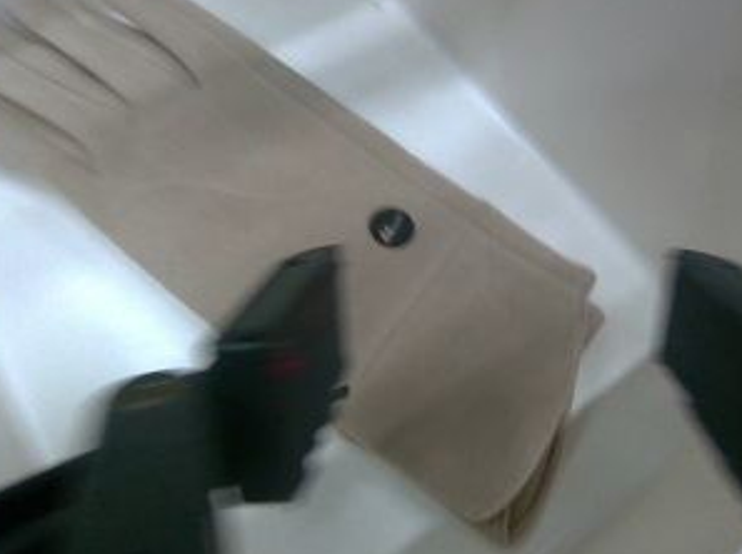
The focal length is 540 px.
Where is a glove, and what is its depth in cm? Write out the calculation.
Pixel: (213, 163)
Endpoints: (7, 26), (560, 419)
Apparent size = √((560 - 7)² + (419 - 26)²) = 678 px
Physical size ≈ 23.4 cm
Depth = focal length × physical size / apparent size = 540 × 23.4 / 678 = 18.6 cm
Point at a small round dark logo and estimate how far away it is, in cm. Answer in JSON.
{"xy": [390, 223], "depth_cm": 17.6}
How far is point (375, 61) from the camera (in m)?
0.234
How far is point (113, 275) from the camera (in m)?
0.185
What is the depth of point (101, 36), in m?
0.188
